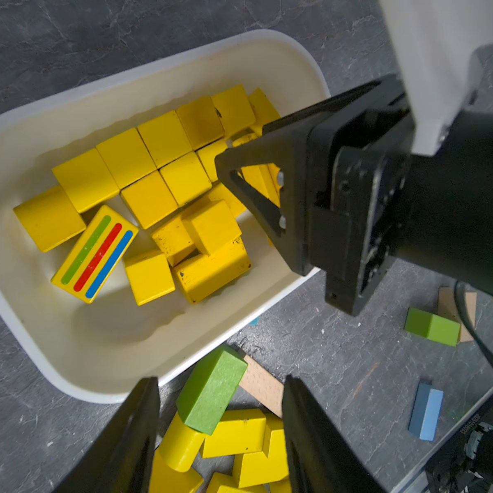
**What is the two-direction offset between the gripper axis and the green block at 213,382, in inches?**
0.2 inches to the left, then 4.2 inches down

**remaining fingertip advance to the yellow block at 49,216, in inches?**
about 3.8 inches

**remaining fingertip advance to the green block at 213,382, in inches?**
about 3.4 inches

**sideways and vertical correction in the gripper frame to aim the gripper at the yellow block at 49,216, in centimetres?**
10.6 centimetres to the left, then 2.2 centimetres up

